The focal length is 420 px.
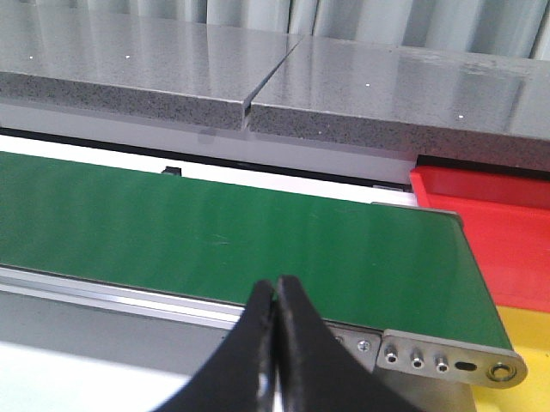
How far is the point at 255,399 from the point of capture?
0.063m

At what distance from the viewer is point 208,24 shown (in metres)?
1.112

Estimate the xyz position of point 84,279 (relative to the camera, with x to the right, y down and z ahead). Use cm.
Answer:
(-11.7, 5.2, 26.5)

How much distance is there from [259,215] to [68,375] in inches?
6.86

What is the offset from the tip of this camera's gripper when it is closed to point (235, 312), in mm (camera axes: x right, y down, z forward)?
(-25, 38, 139)

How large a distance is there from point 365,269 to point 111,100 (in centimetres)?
41.4

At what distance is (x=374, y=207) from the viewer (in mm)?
370

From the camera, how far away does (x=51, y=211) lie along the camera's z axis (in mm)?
327

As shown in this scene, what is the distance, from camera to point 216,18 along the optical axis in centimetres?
111.7

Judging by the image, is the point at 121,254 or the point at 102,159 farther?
the point at 102,159

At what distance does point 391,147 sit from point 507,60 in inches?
25.19

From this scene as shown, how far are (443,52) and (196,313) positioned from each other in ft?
3.090

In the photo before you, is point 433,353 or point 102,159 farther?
point 102,159

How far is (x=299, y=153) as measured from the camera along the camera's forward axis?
56.0cm

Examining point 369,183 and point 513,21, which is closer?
point 369,183

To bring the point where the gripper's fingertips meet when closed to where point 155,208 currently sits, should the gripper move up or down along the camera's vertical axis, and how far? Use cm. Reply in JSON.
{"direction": "up", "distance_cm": 2.2}

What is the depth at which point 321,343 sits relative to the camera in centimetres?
8.0

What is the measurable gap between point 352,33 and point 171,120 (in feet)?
2.560

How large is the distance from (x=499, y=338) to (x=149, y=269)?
217 mm

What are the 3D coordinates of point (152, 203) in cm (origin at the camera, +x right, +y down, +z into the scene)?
(-9.9, 0.6, 34.9)

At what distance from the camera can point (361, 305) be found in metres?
0.263

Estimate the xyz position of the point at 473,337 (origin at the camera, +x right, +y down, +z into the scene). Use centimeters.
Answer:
(11.7, 8.2, 24.7)

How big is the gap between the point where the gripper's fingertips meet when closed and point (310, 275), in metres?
0.172

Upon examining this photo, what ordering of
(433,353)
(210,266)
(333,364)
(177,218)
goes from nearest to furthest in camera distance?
(333,364) → (433,353) → (210,266) → (177,218)

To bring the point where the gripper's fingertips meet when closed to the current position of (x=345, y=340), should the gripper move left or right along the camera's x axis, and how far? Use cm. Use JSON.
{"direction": "right", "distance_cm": 4.0}

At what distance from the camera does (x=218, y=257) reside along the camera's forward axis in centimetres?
29.3

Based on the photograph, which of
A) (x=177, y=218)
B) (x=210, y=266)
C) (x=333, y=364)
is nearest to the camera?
(x=333, y=364)
